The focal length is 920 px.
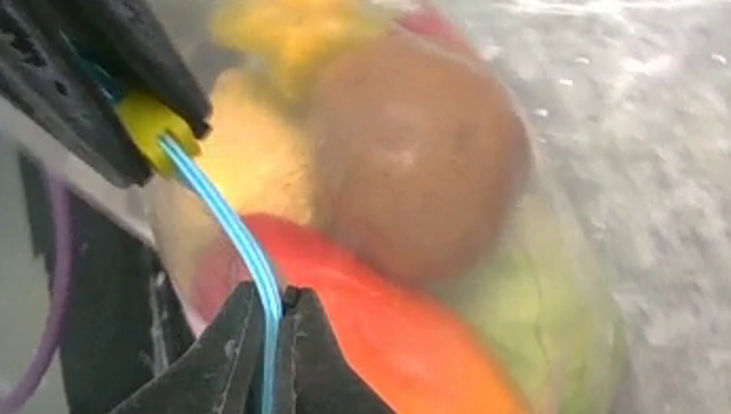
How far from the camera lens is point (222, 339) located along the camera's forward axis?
4.47 inches

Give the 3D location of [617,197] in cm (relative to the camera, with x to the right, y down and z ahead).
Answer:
(9.7, -0.4, 36.0)

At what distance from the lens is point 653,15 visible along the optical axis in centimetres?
36.6

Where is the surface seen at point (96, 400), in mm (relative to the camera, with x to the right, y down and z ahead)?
(-123, 88, 414)

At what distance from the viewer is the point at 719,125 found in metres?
0.35

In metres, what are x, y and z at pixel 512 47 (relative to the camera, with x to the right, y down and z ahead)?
(0.060, -0.066, 0.383)

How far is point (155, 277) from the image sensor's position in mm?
418

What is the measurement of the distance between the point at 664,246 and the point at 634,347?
0.04 metres

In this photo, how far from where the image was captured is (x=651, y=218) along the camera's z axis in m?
0.36

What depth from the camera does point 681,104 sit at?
0.36m

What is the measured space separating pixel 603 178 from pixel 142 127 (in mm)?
259

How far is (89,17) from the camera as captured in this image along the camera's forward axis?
4.86 inches

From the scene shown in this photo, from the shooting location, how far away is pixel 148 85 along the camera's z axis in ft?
0.44

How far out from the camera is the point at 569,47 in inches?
14.76
